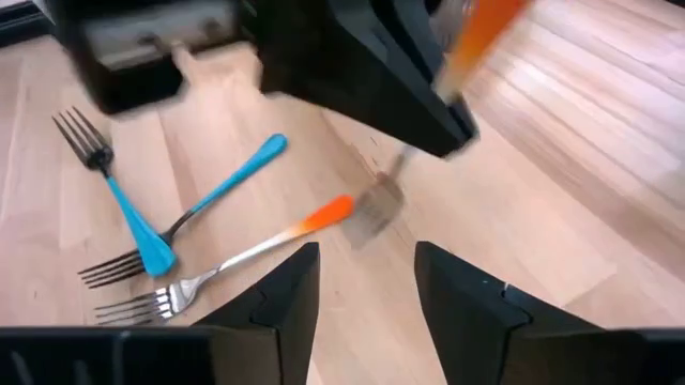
To move the orange-handled fork at 155,306 away from the middle of the image, do I slide it left or right? left
If the image were rotated 180 degrees, which side would the orange-handled fork at 155,306 be on, left or right? right
In the camera's view, which direction should the gripper travel to get farther from the blue handle at 155,251, left or right? right
